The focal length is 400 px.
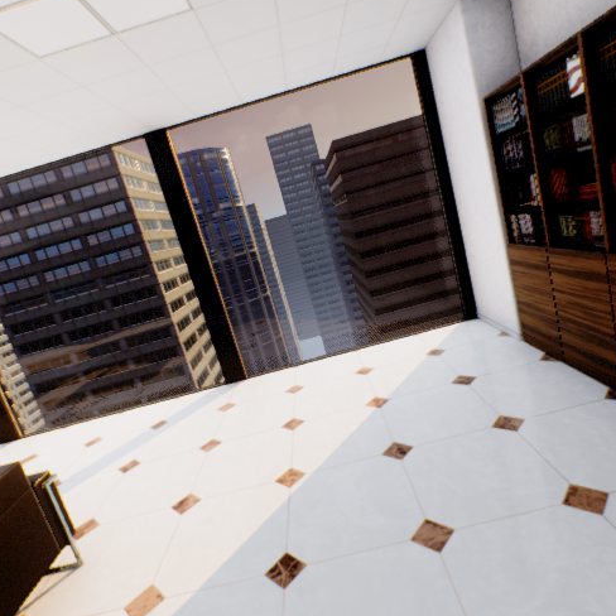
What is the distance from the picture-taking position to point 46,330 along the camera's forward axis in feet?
212

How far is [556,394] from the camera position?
287cm

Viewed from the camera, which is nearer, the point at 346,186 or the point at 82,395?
the point at 346,186

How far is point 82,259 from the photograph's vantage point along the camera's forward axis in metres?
62.4

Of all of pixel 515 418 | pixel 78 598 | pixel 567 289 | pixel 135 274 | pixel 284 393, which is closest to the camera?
pixel 78 598

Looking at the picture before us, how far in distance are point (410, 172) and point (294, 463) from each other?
61.1 m

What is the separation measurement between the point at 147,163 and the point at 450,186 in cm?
7816

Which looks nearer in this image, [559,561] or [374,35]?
[559,561]

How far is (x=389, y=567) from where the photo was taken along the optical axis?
6.20 feet

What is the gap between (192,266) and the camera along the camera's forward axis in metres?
4.65

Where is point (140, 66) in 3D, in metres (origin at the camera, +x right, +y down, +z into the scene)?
(-1.21, -1.75, 2.89)

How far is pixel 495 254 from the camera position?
154 inches

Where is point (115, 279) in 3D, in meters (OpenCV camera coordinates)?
(-30.32, -4.44, 63.10)

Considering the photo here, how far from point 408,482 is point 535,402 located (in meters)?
1.16

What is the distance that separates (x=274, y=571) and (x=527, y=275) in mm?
2919

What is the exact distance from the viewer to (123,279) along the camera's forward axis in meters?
63.1

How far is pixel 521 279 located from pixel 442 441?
170 centimetres

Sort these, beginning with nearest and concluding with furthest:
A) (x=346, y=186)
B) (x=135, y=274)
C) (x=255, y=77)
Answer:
(x=255, y=77), (x=346, y=186), (x=135, y=274)

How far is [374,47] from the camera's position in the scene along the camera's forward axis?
3789 mm

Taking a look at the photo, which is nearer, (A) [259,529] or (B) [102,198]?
(A) [259,529]

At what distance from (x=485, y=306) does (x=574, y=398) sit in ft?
6.12

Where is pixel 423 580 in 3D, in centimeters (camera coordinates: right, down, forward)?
(50, 119, 179)

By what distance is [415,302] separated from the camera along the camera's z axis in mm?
62376
